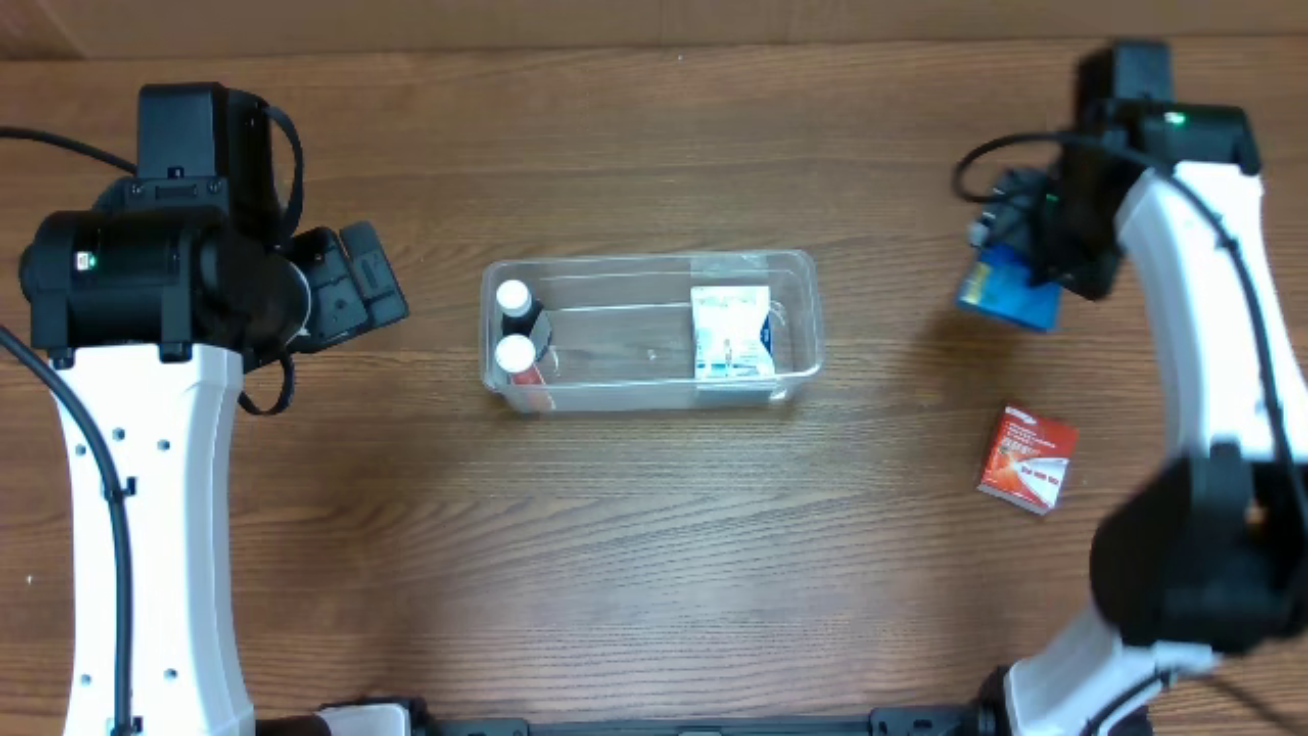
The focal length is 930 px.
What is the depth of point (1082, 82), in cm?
65.1
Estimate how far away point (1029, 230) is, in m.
0.725
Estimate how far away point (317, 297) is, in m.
0.569
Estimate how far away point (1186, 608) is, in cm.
47.7
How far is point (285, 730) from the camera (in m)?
0.439
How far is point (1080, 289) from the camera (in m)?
0.737
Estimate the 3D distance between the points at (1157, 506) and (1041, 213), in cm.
30.4
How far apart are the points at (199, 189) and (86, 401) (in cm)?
12.0
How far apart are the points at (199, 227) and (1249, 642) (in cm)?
56.1
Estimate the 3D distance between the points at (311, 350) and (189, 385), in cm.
19.1
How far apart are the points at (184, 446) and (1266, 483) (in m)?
0.516
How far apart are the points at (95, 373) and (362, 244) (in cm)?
23.7
